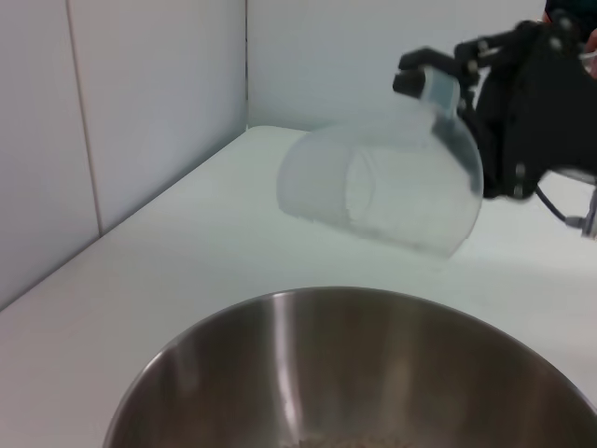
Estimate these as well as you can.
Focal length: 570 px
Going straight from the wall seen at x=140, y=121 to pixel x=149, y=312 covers 23.1 centimetres.
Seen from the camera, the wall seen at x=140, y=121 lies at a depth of 60.0 centimetres.
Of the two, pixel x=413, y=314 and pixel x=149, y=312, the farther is pixel x=149, y=312.
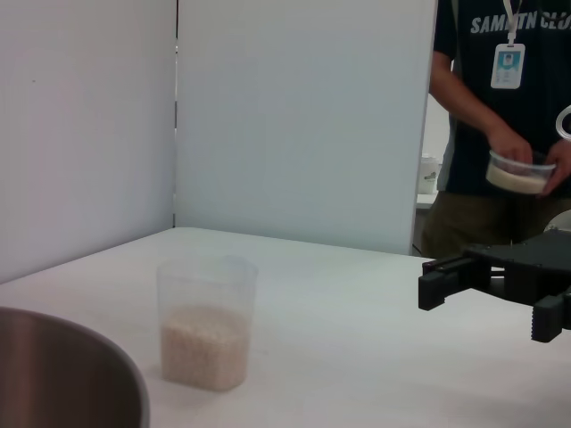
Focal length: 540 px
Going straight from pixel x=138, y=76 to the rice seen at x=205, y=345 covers 52.8 centimetres.
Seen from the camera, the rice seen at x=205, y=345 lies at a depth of 36.2 centimetres.
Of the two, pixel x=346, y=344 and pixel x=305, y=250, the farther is pixel x=305, y=250.
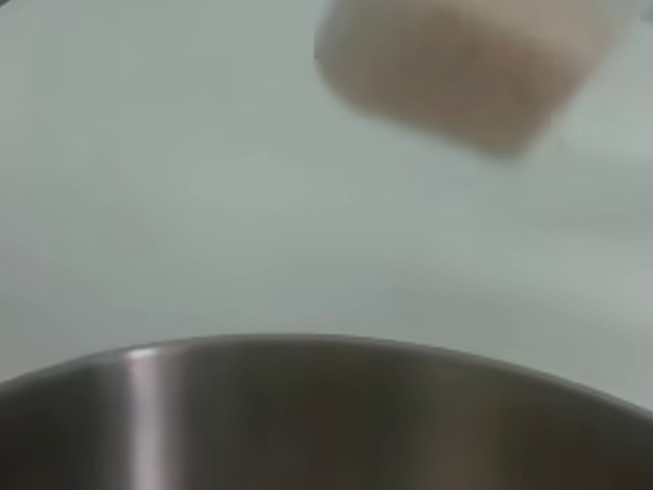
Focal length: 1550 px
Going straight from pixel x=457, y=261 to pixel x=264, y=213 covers 7.7 centimetres.
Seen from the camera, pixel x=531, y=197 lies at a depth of 62.2 centimetres.
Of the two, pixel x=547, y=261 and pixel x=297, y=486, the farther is pixel x=547, y=261.
